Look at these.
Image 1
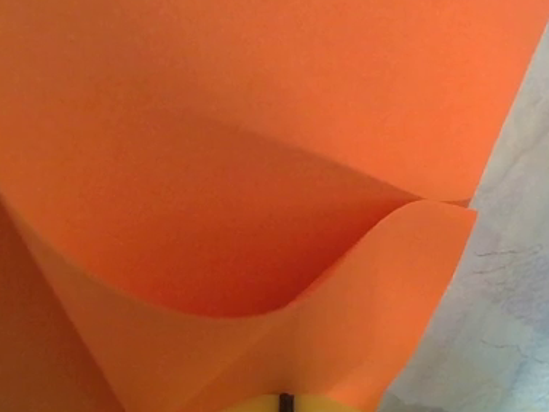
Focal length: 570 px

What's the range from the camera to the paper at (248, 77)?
Looks like 6.2cm.
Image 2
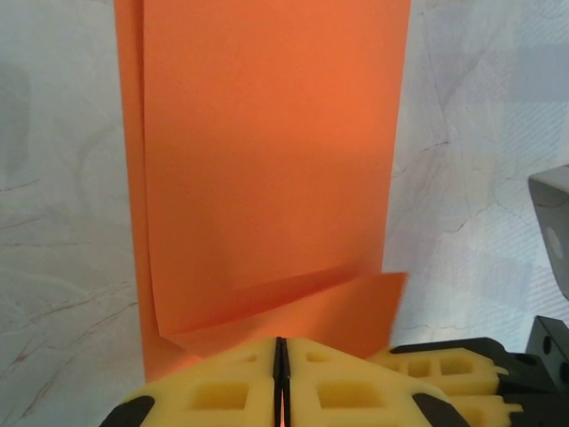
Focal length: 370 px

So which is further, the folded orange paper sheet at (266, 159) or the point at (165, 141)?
The more distant is the folded orange paper sheet at (266, 159).
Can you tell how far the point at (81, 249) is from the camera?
Its depth is about 7.4cm.
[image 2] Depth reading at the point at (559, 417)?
9.5cm, roughly.
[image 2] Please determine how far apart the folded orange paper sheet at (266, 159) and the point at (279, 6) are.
About 4.0cm, straight-line.
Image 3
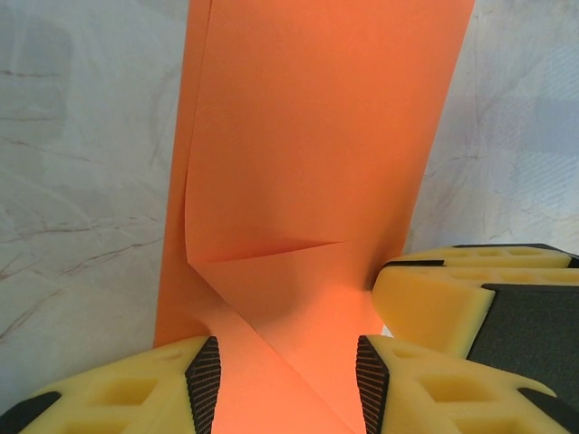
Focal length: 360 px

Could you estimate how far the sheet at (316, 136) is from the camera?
About 9.6cm from the camera.
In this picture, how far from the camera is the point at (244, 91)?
About 7.9cm.
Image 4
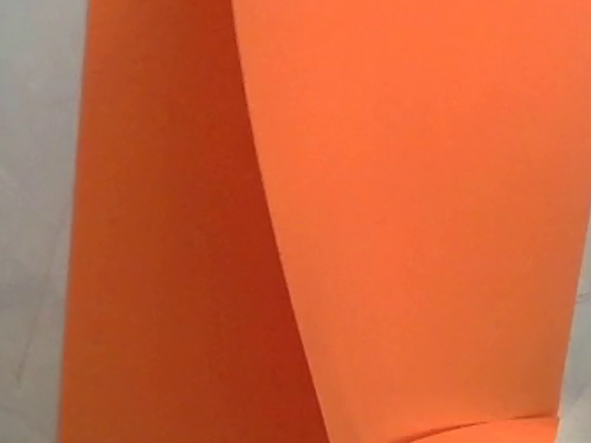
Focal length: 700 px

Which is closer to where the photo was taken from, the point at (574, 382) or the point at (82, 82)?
The point at (82, 82) is in front.
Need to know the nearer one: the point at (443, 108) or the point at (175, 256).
The point at (175, 256), by the look of it.
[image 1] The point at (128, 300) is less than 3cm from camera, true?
no
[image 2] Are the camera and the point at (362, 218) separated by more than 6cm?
yes
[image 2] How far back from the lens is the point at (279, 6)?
Looks like 9.5cm.
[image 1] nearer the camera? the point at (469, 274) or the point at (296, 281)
The point at (296, 281), by the look of it.
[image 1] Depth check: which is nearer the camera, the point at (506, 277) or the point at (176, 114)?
That's the point at (176, 114).
